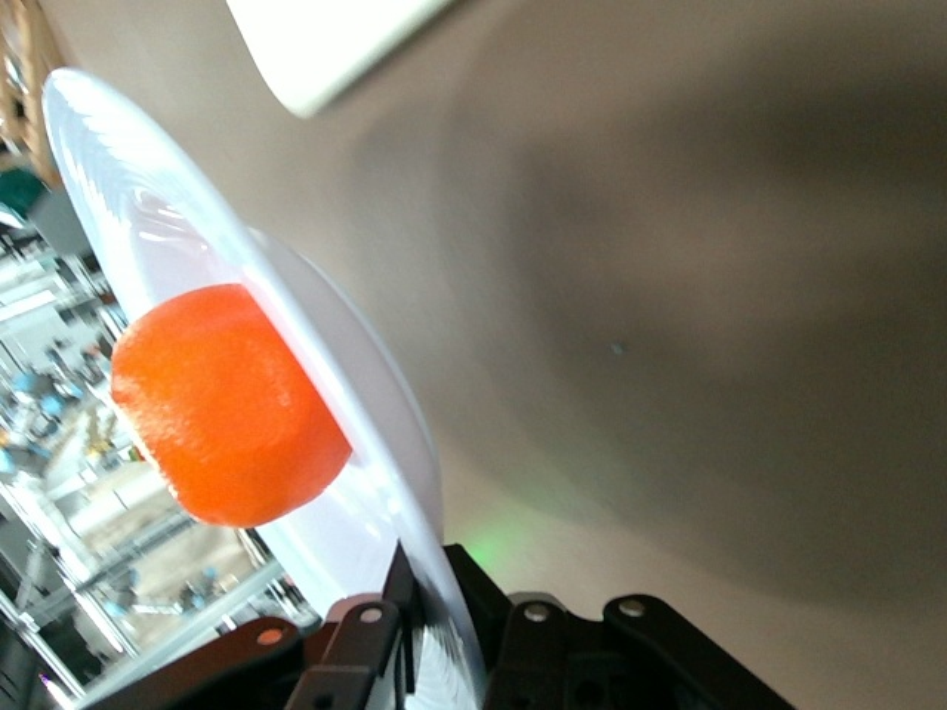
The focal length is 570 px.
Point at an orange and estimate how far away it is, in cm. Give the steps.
Position in the image: (225, 410)
Opposite edges: (159, 307), (288, 511)
Apparent span = √((288 - 159)² + (511 - 307)²) = 241 px
Physical span ≈ 6.4 cm
Depth = focal length · physical span / apparent span = 570 · 6.4 / 241 = 15.1 cm
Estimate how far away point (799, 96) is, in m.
0.132
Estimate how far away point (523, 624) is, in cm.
11.0
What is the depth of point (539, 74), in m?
0.184
